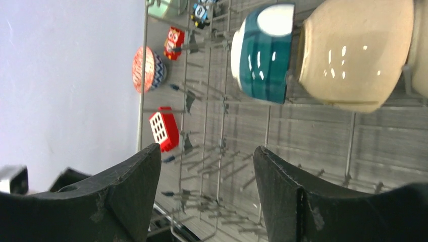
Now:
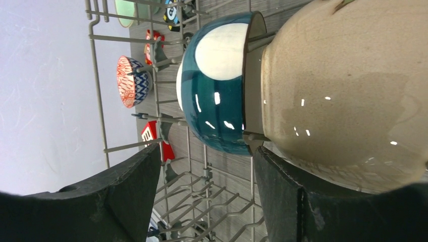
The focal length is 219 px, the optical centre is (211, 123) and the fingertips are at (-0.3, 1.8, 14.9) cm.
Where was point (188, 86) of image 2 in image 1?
[249, 42]
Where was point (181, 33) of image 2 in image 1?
[211, 27]
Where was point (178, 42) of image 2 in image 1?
[207, 33]
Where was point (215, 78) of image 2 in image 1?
[272, 34]
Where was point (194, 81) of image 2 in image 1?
[256, 37]
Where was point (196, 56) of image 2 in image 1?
[258, 19]
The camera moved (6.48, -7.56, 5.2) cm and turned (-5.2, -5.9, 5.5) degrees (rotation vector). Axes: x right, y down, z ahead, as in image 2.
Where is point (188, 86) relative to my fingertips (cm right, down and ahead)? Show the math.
Same point in image 1: (249, 42)
Lens distortion: small
Without the rotation = (249, 42) rotated by (5.2, 5.9, -5.5) degrees = (265, 12)
Disparity in x = 265 - 188 = 77 px
Pixels from centre = 265 - 211 = 54 px
Depth = (focal length * move right - pixels from centre * move ahead) / disparity = (219 * 6.48 - 54 * 5.2) / 77 = (1419.12 - 280.8) / 77 = 1138.32 / 77 = 14.8 cm
Right of the camera = (x - centre x) * depth / focal length = (188 - 211) * 14.8 / 219 = -1.6 cm
Down from the camera = (y - centre y) * depth / focal length = (86 - 123) * 14.8 / 219 = -2.5 cm
Offset = (right, down, depth) - fingertips = (-1.6, -2.5, 14.8) - (-0.3, 1.8, 14.9) = (-1.3, -4.3, -0.1) cm
Between the fingers? no
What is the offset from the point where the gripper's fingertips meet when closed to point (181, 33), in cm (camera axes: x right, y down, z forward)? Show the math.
Same point in image 1: (211, 27)
Lens distortion: small
Without the rotation = (211, 27) rotated by (5.2, 5.9, -5.5) degrees = (223, 1)
Disparity in x = 223 - 181 = 42 px
Pixels from centre = 223 - 211 = 12 px
Depth = (focal length * move right - pixels from centre * move ahead) / disparity = (219 * 6.48 - 12 * 5.2) / 42 = (1419.12 - 62.4) / 42 = 1356.72 / 42 = 32.3 cm
Right of the camera ~ -4.4 cm
Down from the camera ~ -13.5 cm
Offset = (right, down, depth) - fingertips = (-4.4, -13.5, 32.3) - (-0.3, 1.8, 14.9) = (-4.1, -15.3, 17.4) cm
Between the fingers? no
